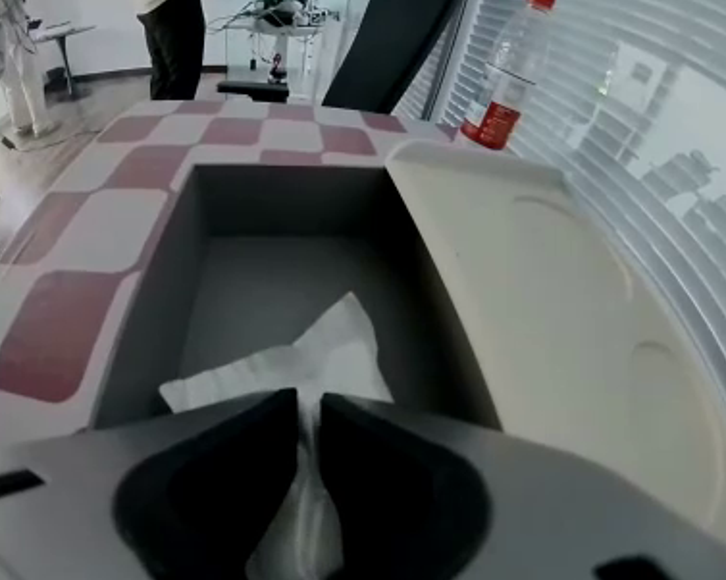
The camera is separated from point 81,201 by 167 millimeters.
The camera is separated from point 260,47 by 2066 millimeters.
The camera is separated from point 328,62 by 1376 millimeters.
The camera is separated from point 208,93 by 2171 millimeters.
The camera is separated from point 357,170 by 155 millimeters.
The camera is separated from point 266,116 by 330 millimeters.
